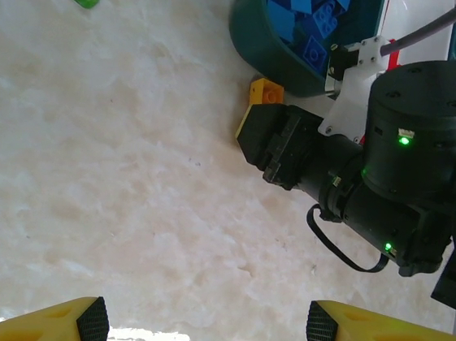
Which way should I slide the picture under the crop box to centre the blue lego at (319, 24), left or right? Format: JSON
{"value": "left"}
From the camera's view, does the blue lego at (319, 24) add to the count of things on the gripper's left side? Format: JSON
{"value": "no"}
